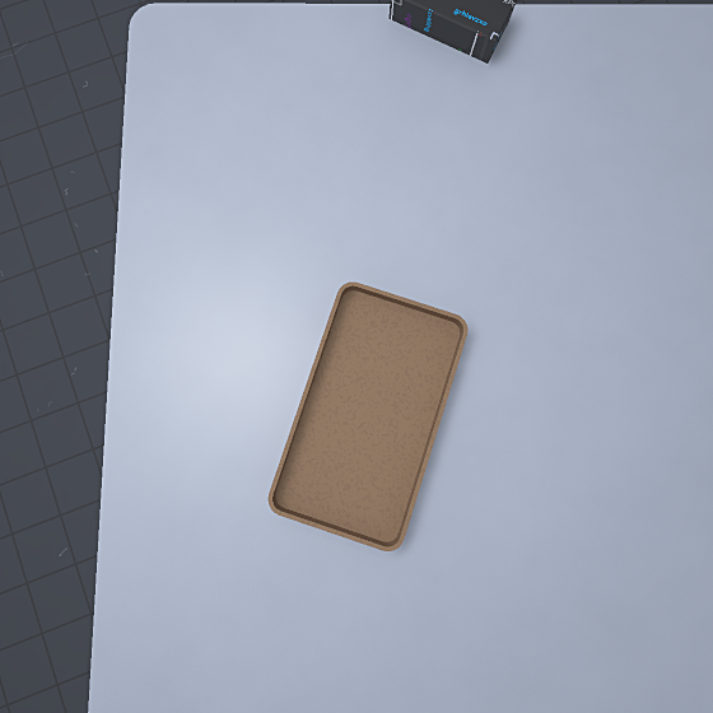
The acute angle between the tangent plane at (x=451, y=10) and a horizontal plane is 1 deg.
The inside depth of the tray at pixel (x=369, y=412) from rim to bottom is 0.009 metres.
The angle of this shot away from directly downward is 7 deg.
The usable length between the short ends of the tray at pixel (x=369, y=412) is 0.116 metres.
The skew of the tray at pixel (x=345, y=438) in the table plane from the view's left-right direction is 72 deg.
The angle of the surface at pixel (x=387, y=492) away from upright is 90 deg.
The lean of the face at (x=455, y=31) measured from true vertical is 1 deg.
